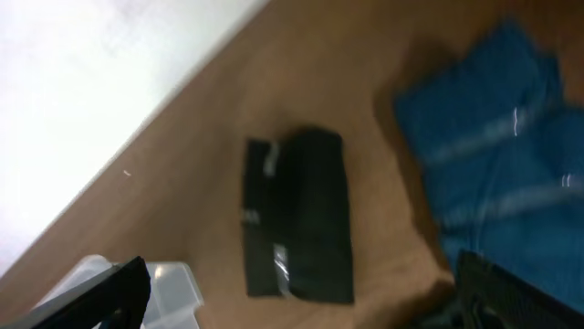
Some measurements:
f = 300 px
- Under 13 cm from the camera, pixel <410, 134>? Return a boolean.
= False
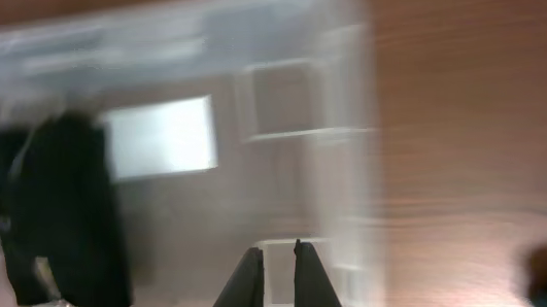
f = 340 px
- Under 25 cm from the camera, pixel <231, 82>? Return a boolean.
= False
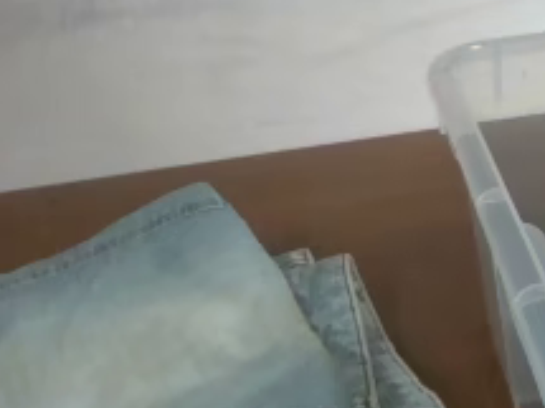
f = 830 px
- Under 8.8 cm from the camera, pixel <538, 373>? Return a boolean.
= False
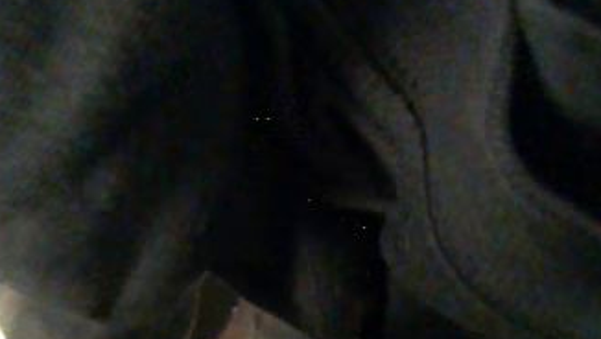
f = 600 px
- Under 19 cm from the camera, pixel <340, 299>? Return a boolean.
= True
